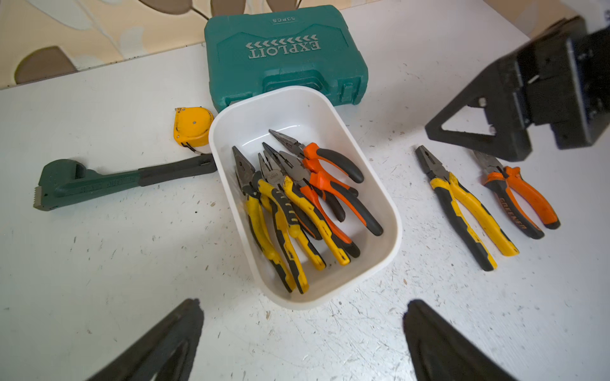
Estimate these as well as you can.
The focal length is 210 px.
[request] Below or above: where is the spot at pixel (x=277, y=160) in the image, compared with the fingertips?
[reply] Above.
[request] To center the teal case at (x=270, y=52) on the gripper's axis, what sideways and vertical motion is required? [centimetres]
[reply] 5 centimetres to the left; 12 centimetres up.
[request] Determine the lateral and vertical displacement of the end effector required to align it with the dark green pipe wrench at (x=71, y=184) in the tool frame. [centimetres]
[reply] 30 centimetres to the left; 3 centimetres down.
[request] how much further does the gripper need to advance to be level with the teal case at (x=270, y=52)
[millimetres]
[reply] 331 millimetres.
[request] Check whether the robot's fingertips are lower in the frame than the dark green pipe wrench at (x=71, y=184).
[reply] Yes.
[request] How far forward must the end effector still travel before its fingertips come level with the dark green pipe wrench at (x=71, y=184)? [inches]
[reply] 7 inches.
